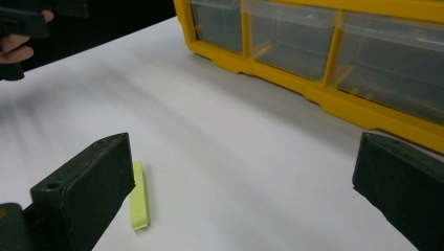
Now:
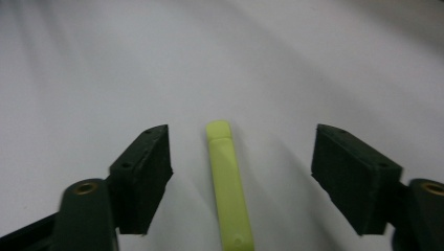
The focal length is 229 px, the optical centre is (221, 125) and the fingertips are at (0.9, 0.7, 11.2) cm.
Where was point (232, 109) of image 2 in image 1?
[146, 156]
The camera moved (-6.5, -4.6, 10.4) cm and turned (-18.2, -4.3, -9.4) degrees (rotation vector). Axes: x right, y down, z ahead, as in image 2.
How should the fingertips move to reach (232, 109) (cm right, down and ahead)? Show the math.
Same point in image 1: (146, 156)
Lens distortion: small
Without the rotation = (146, 156) rotated by (18.2, 4.3, 9.4) degrees = (166, 72)
Shift in x = 166 - 232 = -66 px
Pixels from centre = 166 - 221 = -55 px
Depth = (focal length × move right - pixels from centre × move ahead) / shift = (229 × (-6.5) - (-55) × 10.4) / (-66) = (-1488.5 - (-572)) / (-66) = -916.5 / (-66) = 13.9 cm
Right of the camera = (x - centre x) × depth / focal length = (232 - 221) × 13.9 / 229 = 0.7 cm
Down from the camera = (y - centre y) × depth / focal length = (109 - 125) × 13.9 / 229 = -1.0 cm
Offset = (right, down, depth) - fingertips = (0.7, -1.0, 13.9) - (0.9, 0.7, 11.2) = (-0.2, -1.7, 2.7) cm
Between the fingers? no
